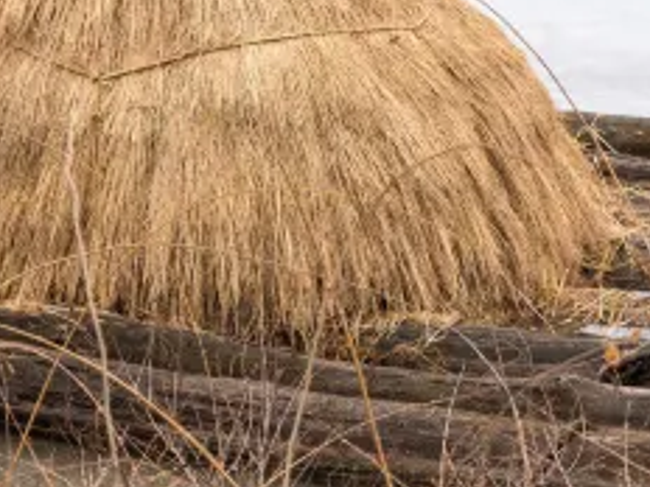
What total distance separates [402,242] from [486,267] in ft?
0.96

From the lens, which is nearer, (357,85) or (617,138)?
(357,85)

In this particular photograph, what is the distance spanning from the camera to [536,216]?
10.2m

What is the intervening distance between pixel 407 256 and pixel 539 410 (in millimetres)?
859

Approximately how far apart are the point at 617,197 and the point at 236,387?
2405 millimetres

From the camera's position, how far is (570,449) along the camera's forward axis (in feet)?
28.1

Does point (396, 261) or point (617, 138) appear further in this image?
point (617, 138)

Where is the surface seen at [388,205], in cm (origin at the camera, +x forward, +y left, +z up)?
(963, -13, 8)

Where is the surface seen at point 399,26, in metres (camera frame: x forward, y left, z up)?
(10.12, -0.16, 0.47)

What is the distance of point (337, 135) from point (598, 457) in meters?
1.27

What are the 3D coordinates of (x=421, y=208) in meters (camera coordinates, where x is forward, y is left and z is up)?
(9.76, -0.20, 0.07)

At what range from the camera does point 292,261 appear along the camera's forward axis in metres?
9.35

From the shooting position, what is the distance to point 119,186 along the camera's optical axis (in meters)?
9.56

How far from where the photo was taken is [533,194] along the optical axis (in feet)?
33.4

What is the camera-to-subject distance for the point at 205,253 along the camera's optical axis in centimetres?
950

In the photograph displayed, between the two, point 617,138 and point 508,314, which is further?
point 617,138

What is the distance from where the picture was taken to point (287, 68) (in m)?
9.69

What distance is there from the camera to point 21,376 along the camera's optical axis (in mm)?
9329

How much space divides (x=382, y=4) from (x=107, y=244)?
1274 millimetres

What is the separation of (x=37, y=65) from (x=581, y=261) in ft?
4.37

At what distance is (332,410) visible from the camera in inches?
352
